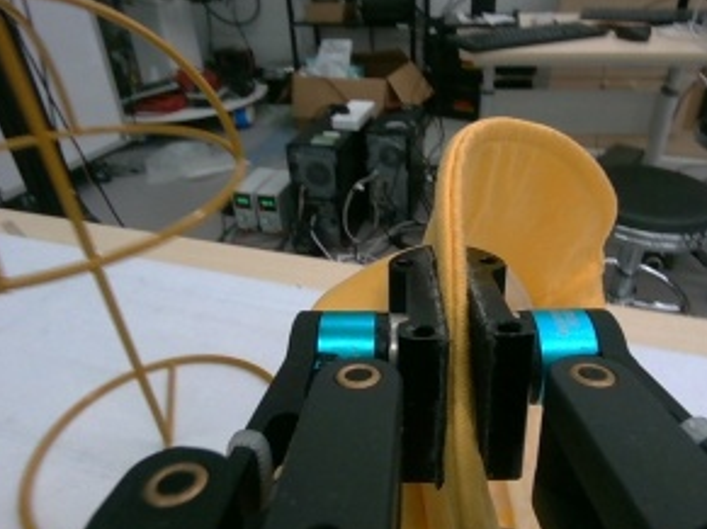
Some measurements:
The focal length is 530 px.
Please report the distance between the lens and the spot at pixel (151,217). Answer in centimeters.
The depth is 203.9 centimeters.
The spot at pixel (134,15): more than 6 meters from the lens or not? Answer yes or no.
No.
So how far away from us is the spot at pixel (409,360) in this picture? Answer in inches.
The depth is 3.1 inches.
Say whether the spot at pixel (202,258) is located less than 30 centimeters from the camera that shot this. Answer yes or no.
No.
